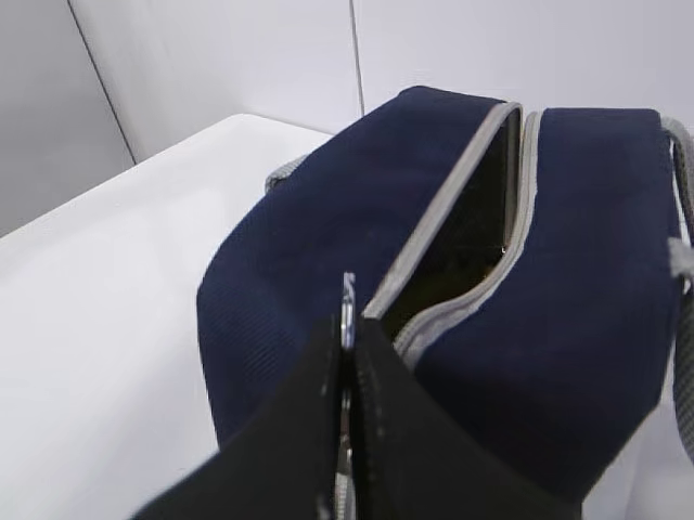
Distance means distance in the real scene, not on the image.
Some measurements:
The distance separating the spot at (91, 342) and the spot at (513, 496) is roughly 48.6 centimetres.
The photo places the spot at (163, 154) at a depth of 74.0 centimetres.
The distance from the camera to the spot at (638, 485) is 32.1 centimetres.
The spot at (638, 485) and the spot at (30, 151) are 101.5 centimetres apart.
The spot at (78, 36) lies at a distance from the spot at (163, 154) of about 40.5 centimetres.
